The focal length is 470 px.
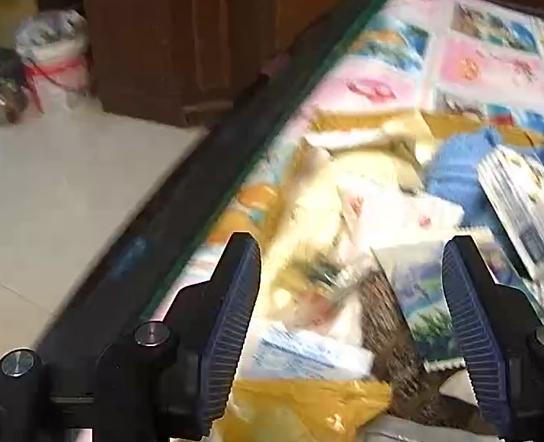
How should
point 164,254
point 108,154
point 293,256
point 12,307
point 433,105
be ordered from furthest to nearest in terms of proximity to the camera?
point 108,154 → point 12,307 → point 433,105 → point 164,254 → point 293,256

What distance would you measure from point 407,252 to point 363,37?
368 millimetres

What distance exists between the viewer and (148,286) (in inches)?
10.44

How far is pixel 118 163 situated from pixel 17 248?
475 mm

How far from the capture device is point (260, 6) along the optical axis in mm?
1449

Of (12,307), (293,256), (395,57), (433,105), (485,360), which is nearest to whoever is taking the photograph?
(485,360)

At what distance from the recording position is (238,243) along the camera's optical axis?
11.4cm

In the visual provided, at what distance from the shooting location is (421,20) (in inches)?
21.40

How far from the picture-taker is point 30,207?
4.631 feet

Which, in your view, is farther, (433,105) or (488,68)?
(488,68)

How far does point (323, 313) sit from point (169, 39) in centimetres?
146.2

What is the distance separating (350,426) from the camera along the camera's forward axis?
0.479 ft

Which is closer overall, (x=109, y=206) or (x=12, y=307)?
(x=12, y=307)

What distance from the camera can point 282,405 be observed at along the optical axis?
0.156m

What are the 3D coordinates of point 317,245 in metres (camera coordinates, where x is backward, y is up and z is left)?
(-0.245, -0.013, -0.023)

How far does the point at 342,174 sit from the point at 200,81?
57.27 inches

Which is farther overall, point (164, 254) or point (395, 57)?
point (395, 57)

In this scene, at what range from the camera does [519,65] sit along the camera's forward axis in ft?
1.569

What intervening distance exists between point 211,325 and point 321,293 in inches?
5.20

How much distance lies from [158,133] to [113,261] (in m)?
1.476

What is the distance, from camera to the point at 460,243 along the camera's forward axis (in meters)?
0.108

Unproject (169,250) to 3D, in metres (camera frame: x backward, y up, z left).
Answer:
(-0.288, -0.019, 0.064)

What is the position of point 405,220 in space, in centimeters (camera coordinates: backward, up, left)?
(-24.1, -0.1, -7.0)
